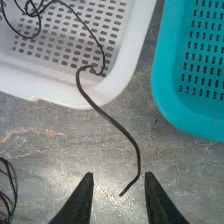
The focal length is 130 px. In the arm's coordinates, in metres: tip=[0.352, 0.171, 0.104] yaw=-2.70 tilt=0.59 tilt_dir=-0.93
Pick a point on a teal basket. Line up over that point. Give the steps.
Teal basket: pixel (209, 124)
Going straight down, the gripper lands at: (125, 151)
Gap right in the picture ≈ 0.058 m
Gap up in the picture ≈ 0.039 m
Picture right, in the arm's axes = (cos(yaw), sin(yaw)) = (cos(-2.70), sin(-2.70)) = (-0.904, -0.427)
Picture up, in the arm's axes = (-sin(yaw), cos(yaw)) = (0.427, -0.904)
Move = gap right · picture right + gap up · picture up = 0.058 · (-0.904, -0.427) + 0.039 · (0.427, -0.904) = (-0.036, -0.060) m
Goal = tip + move = (0.352, 0.171) + (-0.036, -0.060) = (0.316, 0.111) m
Length of the move = √((-0.036)² + (-0.060)²) = 0.070 m
Lined up to begin with (within 0.02 m)? 0.070 ≥ 0.02, so no
